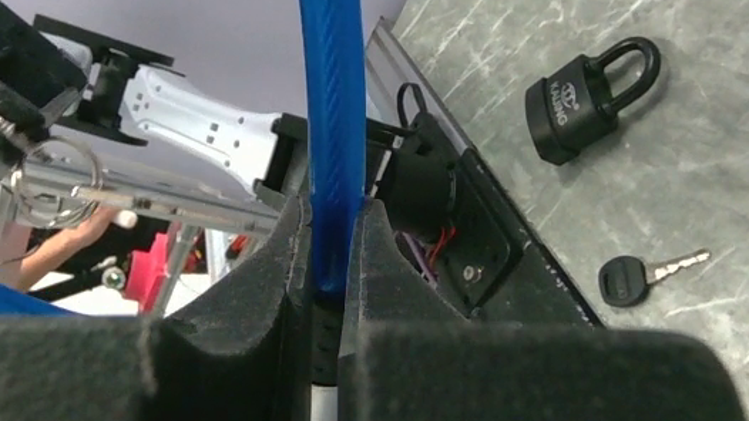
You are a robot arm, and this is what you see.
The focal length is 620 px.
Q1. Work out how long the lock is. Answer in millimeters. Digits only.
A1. 88

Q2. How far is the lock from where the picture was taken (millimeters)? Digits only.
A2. 371

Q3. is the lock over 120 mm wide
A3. No.

